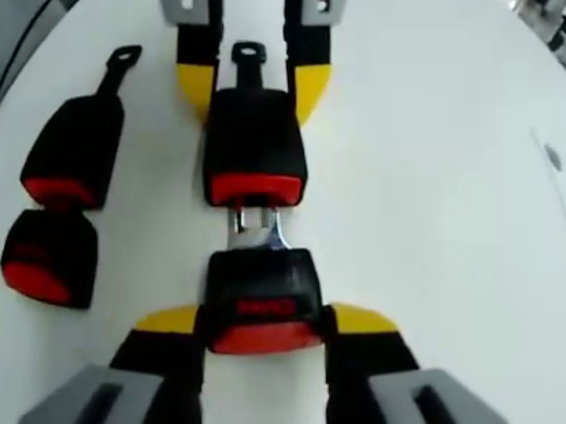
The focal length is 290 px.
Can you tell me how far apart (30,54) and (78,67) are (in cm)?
11.7

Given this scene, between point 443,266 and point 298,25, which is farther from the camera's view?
point 443,266

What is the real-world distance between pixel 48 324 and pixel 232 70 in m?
0.214

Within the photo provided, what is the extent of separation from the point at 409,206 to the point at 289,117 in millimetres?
95

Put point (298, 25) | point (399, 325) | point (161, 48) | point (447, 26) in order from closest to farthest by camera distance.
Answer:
point (298, 25)
point (399, 325)
point (161, 48)
point (447, 26)

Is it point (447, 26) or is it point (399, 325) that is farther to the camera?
point (447, 26)

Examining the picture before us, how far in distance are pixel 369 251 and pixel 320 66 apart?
105mm

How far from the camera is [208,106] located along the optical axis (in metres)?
0.151

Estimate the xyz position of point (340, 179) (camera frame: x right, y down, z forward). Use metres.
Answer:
(0.036, -0.020, 0.176)

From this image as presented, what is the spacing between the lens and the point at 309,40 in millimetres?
127

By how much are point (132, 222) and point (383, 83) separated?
0.223 metres

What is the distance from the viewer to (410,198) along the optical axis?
17.9 centimetres

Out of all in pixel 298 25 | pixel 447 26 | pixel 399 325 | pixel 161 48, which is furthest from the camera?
pixel 447 26

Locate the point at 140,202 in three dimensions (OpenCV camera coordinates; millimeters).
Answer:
(-79, -4, 149)

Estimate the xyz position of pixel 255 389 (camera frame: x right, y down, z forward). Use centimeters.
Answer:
(-1.1, 8.6, 12.1)

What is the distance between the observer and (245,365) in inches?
4.92

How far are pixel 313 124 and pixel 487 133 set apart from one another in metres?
0.186

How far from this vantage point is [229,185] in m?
0.135

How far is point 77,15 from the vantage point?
8.69 inches

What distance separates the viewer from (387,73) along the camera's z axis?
233mm

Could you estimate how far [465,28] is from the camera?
35.0cm

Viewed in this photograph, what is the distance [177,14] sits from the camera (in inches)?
4.26

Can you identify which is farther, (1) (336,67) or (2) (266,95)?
(1) (336,67)
